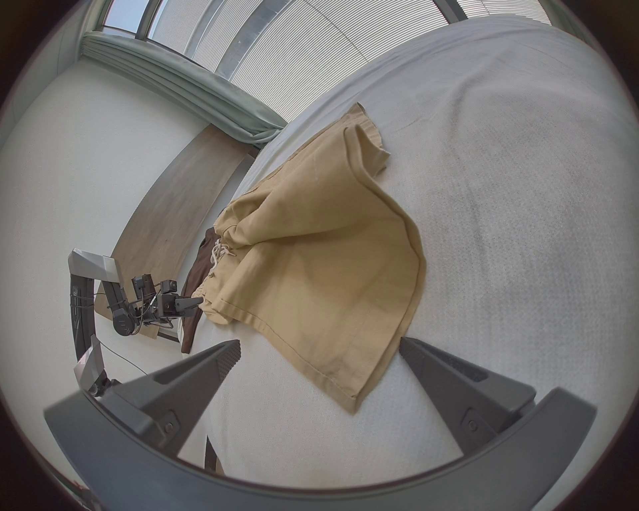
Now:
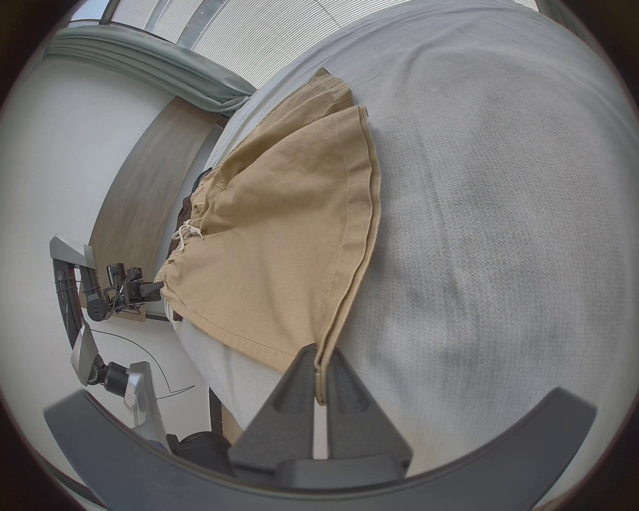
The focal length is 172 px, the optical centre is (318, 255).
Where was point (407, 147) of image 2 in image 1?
[461, 249]
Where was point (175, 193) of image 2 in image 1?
[202, 219]
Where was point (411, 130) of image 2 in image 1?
[467, 219]
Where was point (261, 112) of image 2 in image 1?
[287, 151]
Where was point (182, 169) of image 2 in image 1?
[211, 196]
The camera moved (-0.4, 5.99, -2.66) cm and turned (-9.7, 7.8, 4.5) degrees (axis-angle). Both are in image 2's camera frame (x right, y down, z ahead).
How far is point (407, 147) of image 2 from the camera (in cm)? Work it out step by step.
Same point in image 1: (461, 249)
Lens distortion: too large to triangulate
Depth ≈ 10.9 cm
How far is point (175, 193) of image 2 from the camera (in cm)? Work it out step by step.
Same point in image 1: (202, 219)
Lens distortion: too large to triangulate
Depth ≈ 78.9 cm
